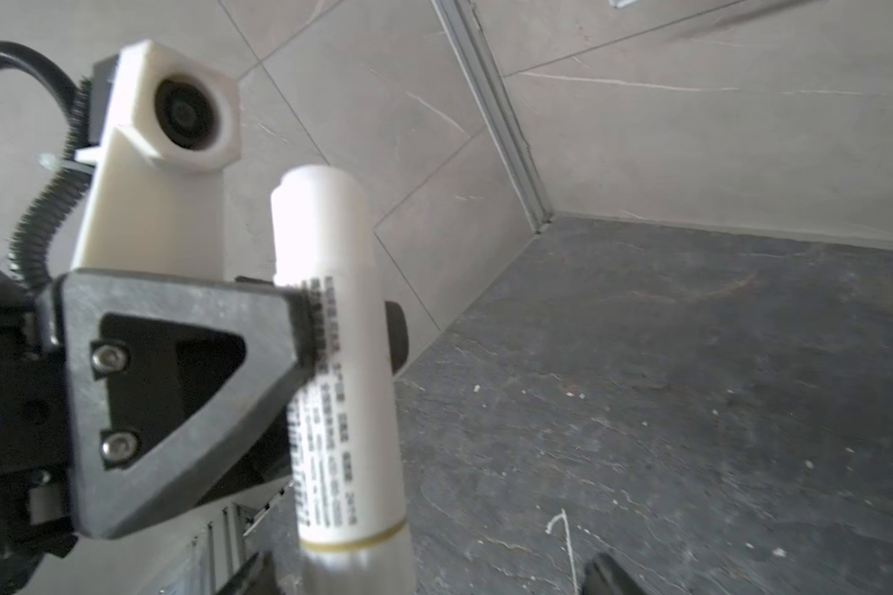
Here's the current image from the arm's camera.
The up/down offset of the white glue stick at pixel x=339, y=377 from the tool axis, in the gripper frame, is 0.039 m up.
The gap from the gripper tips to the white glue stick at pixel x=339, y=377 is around 0.045 m.
